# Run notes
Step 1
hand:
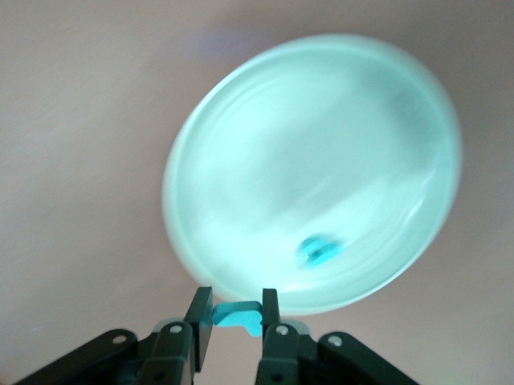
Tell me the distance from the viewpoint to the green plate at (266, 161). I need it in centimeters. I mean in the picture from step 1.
Around 22.0 cm
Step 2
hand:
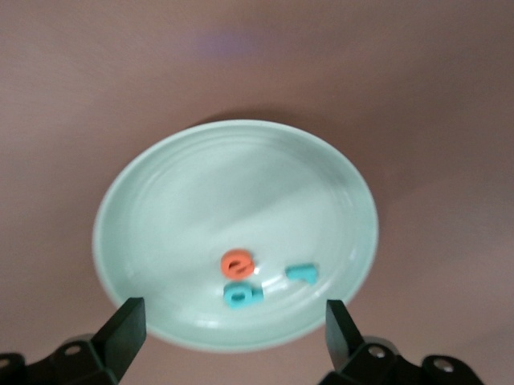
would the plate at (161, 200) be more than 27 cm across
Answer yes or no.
No
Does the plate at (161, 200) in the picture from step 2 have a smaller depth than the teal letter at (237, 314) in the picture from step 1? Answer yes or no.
No
